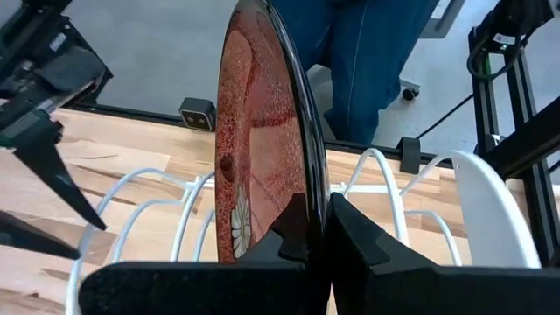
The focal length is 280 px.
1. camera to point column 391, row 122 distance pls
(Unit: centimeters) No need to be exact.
Looks like 127 cm.
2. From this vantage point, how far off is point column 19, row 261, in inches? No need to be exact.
Somewhere near 15 in.
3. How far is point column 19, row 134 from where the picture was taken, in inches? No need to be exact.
It's roughly 7 in from the lens.
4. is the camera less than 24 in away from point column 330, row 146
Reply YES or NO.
YES
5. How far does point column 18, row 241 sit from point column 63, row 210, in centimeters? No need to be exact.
Around 30 cm.
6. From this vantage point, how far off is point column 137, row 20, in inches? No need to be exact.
About 71 in from the camera.
